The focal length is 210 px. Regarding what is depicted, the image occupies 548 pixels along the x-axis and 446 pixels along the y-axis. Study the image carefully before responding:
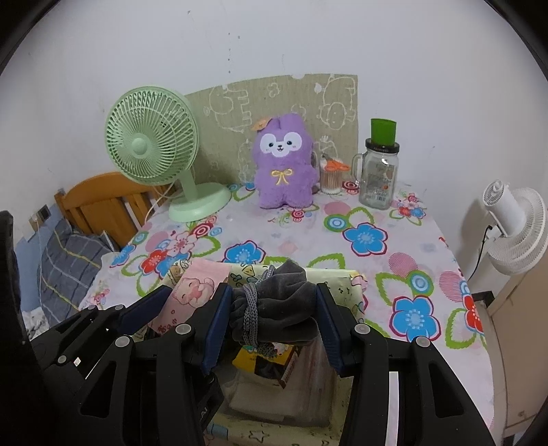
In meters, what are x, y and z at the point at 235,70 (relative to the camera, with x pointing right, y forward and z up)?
(-0.090, 0.393, 0.401)

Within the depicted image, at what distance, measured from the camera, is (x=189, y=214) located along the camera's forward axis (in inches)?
18.49

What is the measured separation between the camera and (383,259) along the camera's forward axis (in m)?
0.31

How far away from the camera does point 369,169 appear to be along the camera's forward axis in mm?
377

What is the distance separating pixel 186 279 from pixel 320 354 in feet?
0.47

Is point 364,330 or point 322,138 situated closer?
point 364,330

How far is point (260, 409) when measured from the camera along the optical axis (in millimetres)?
146

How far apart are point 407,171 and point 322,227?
335mm

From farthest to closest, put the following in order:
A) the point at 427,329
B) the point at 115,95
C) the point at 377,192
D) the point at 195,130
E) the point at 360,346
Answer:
1. the point at 115,95
2. the point at 377,192
3. the point at 195,130
4. the point at 427,329
5. the point at 360,346

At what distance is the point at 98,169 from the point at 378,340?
3.226 ft

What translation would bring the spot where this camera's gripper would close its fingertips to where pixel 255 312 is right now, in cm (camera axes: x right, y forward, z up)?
(-1.0, -2.2, -0.5)

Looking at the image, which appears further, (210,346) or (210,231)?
(210,231)

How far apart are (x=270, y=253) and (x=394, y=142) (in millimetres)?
327

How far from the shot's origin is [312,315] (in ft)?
0.36

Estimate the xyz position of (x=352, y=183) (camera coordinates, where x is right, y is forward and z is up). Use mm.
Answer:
(211, 514, 136)

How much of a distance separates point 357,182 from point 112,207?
92.2 centimetres

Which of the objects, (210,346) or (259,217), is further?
(259,217)

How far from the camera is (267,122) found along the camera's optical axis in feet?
1.45

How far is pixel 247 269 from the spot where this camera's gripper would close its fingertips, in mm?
78

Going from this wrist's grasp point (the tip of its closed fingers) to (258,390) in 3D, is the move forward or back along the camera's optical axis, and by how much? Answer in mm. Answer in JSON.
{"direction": "forward", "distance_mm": 32}

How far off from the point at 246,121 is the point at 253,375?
528mm

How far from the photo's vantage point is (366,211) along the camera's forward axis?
1.358ft

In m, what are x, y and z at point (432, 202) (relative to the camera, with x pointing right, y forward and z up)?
(0.498, 0.511, 0.102)

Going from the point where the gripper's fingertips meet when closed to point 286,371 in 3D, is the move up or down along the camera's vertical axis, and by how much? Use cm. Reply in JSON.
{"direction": "down", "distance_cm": 8.3}

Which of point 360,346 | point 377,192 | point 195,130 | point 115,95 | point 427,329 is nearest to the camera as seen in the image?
point 360,346

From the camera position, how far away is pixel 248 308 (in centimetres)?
10.9

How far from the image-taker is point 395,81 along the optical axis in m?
0.34
